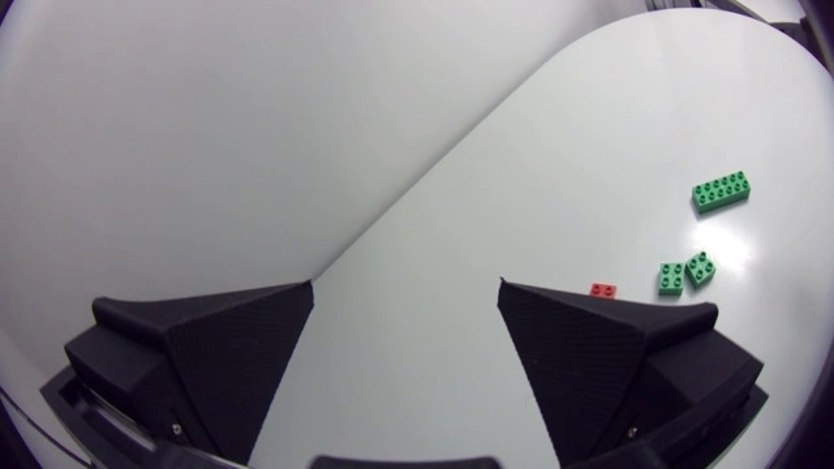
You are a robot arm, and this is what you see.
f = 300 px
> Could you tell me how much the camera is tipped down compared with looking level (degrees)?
36
